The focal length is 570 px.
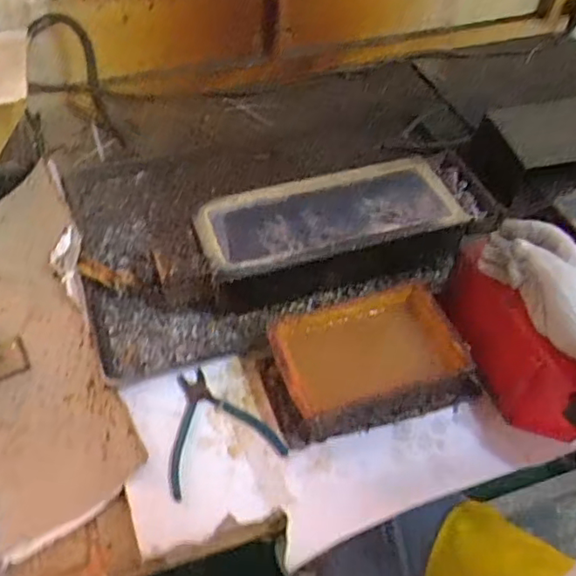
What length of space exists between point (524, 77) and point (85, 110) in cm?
90.4

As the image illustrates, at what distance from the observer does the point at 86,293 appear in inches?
28.79

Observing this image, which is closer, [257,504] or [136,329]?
[257,504]

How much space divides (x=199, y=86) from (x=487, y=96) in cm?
59.4

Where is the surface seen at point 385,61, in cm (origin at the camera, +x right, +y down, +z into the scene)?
(20.5, -47.6, 120.0)

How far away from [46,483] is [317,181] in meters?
0.521

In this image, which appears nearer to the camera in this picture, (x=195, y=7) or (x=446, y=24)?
(x=195, y=7)

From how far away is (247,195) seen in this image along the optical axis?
771 mm

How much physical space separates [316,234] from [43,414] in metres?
0.397

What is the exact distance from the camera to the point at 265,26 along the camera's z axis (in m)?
1.210

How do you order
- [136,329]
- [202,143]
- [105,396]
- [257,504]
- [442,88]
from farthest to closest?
[442,88], [202,143], [136,329], [105,396], [257,504]

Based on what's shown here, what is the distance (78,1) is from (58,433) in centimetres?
76.5

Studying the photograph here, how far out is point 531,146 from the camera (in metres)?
0.920

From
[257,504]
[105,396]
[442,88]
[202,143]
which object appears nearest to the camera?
[257,504]

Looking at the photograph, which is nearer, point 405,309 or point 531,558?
point 531,558

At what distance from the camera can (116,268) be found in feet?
2.597

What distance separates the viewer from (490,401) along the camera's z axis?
2.172 feet

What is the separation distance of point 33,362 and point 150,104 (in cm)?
56.8

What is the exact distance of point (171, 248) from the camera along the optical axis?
0.722m

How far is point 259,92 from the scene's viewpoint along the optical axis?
110.3 cm

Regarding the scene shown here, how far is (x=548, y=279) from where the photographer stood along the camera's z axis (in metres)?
0.567

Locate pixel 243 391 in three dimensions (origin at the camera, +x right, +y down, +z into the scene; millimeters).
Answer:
(-52, 121, 668)

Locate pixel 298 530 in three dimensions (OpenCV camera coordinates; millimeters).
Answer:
(10, 237, 558)
